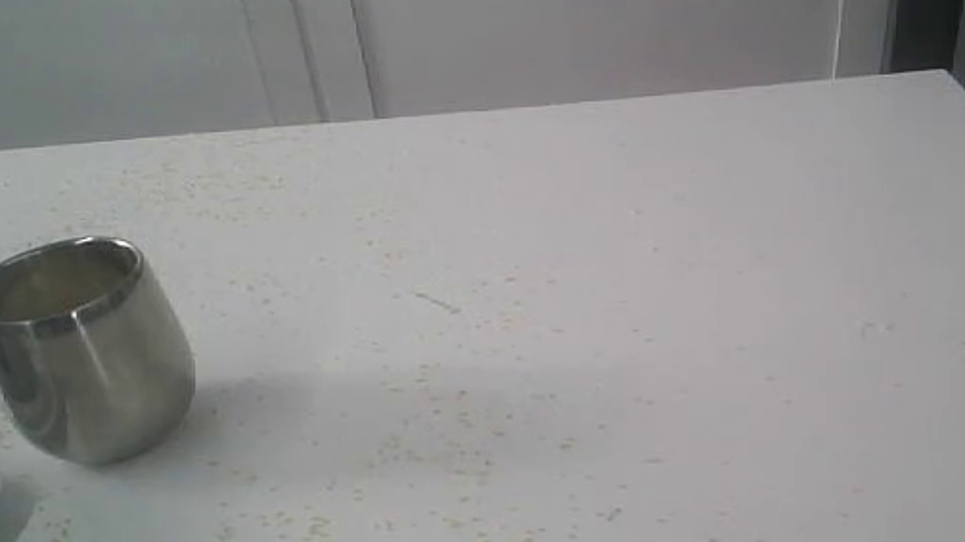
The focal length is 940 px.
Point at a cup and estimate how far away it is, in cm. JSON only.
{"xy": [83, 347], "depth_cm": 36.1}
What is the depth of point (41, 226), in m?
0.582
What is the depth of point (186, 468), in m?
0.408
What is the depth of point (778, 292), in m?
0.497
